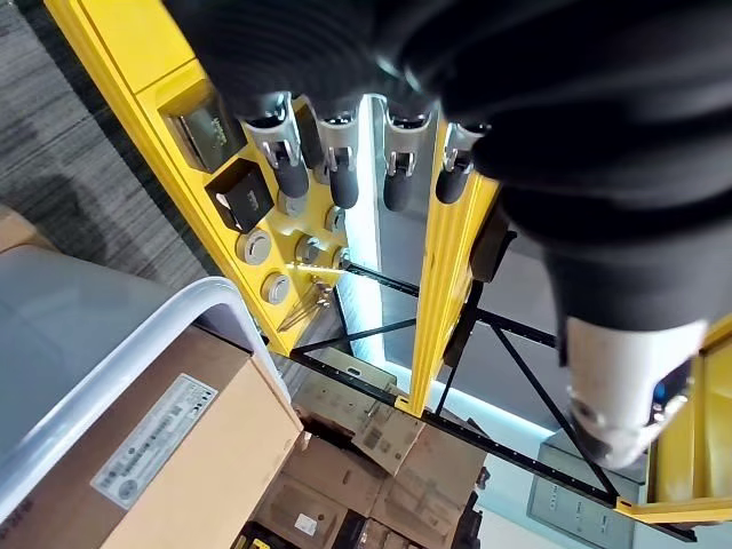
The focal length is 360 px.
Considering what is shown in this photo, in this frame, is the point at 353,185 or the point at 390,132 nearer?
the point at 390,132

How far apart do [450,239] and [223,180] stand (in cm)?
44.2

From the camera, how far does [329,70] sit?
69 mm

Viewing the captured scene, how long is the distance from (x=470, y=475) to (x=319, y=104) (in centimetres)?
179.0

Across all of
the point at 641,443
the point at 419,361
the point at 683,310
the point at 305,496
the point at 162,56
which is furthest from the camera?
the point at 305,496

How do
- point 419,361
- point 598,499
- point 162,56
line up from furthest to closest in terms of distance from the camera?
point 598,499, point 419,361, point 162,56

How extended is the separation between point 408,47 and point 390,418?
5.481ft

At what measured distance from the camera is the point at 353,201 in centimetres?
17.4

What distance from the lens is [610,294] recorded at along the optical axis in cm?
6.4

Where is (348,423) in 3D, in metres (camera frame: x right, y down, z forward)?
(-0.113, 0.586, 1.618)

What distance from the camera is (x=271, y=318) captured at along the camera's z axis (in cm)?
94.7

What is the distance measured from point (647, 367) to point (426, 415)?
3.394ft

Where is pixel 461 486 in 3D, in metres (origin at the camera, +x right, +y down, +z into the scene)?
(0.389, 0.844, 1.569)

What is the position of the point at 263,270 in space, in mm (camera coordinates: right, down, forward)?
(-259, -58, 843)

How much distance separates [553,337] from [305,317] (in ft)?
2.469

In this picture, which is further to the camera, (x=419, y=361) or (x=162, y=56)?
(x=419, y=361)

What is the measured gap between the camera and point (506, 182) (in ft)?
0.212

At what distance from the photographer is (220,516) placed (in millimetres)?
464

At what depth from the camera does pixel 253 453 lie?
19.02 inches

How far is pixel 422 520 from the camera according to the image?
1.670 meters

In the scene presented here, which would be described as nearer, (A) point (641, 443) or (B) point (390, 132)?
(A) point (641, 443)

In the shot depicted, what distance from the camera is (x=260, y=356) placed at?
1.377 feet

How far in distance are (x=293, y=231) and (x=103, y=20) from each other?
0.512 m
